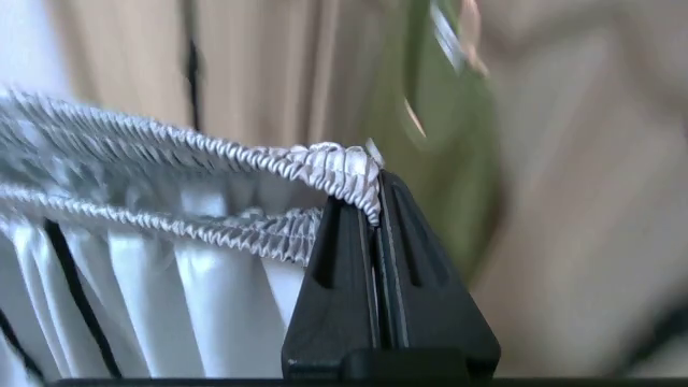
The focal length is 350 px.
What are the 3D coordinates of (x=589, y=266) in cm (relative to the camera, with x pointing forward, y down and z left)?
(46.3, 9.5, -33.6)

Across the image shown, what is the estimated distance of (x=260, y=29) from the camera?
554 mm

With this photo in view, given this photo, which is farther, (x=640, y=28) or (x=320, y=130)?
(x=320, y=130)

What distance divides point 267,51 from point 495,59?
1.172 feet

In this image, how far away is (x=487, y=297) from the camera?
0.603 m

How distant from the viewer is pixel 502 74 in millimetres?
428

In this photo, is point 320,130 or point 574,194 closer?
point 574,194

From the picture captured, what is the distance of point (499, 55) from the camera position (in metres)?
0.418

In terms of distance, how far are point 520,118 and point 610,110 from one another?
9.3cm

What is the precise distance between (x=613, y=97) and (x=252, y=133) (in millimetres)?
562

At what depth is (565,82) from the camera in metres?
0.396

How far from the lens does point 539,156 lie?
449mm

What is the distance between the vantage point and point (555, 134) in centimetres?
42.7

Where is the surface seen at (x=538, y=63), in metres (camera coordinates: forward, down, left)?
(0.403, -0.156, -0.232)

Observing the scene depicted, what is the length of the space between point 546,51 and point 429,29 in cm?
14.0

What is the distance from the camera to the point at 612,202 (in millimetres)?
410

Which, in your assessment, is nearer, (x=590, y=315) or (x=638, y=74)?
(x=638, y=74)

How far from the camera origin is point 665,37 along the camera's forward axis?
1.090 feet

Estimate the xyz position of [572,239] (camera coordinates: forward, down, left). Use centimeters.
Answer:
(46.0, 5.8, -31.0)

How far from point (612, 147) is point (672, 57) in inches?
3.96

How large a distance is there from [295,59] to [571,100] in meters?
0.415
